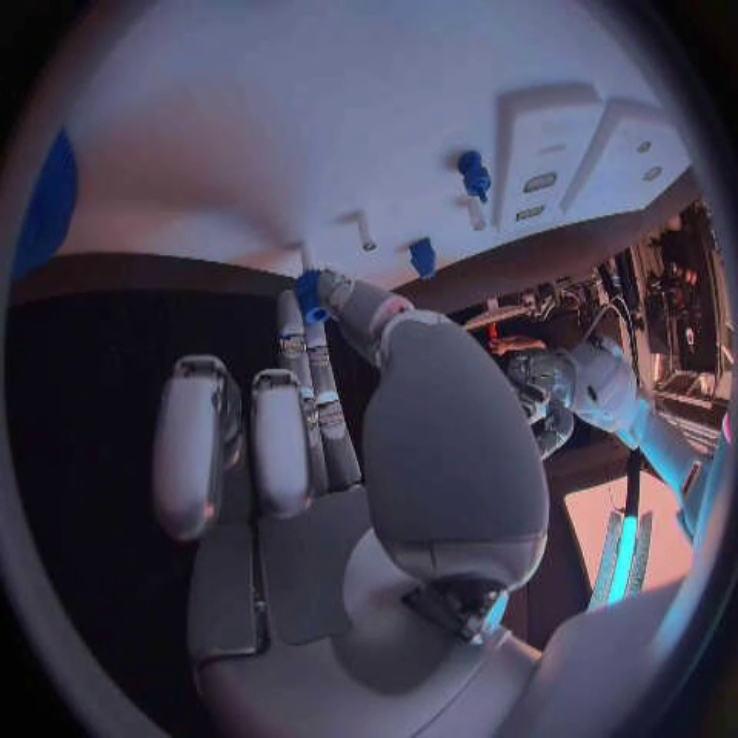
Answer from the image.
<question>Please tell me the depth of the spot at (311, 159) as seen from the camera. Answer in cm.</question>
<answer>6.9 cm</answer>
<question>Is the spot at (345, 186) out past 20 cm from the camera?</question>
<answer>no</answer>
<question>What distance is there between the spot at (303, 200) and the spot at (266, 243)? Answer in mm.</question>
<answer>38 mm</answer>
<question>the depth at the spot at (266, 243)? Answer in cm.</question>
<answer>11.4 cm</answer>
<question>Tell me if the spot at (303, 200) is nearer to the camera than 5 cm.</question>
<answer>no</answer>
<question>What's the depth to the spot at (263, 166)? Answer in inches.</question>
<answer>2.5 in</answer>
